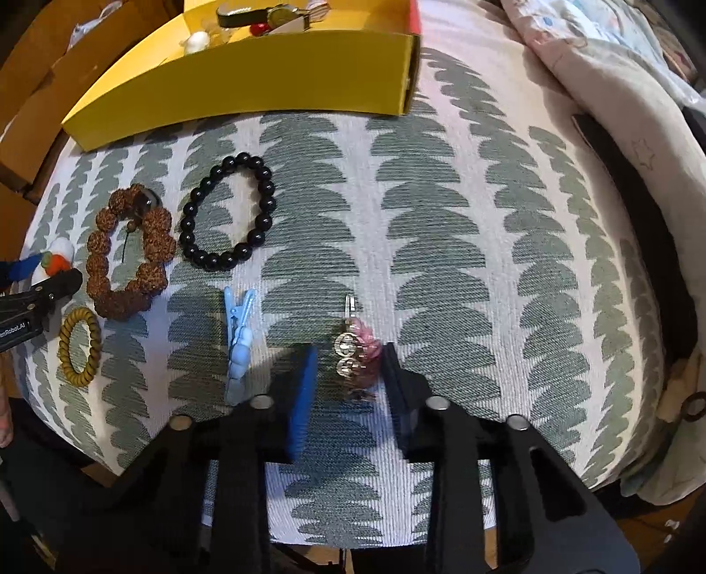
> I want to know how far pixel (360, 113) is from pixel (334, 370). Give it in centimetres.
It comes to 14.0cm.
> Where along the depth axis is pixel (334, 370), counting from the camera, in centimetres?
It's about 12.0cm away.
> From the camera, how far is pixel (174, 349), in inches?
Roughly 5.0in.
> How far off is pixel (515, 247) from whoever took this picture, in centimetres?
Close to 12.4cm.
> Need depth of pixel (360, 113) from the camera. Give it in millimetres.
Looks like 138mm.
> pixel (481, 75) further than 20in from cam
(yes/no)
No.
